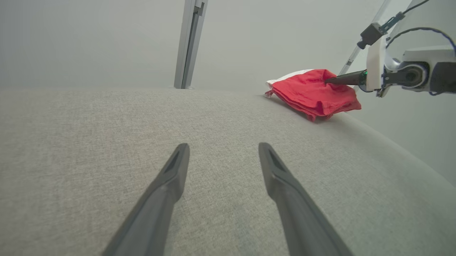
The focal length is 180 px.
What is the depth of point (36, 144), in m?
0.146
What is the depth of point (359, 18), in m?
0.870
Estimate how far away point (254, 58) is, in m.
0.710
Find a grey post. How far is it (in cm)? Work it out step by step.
Pixel: (184, 62)
Endpoints: (179, 42), (198, 45)
Apparent size = √((198 − 179)² + (45 − 42)²) = 19 px
Real size ≈ 6.1 cm
Depth = focal length × real size ÷ apparent size = 180 × 6.1 ÷ 19 = 57.8 cm
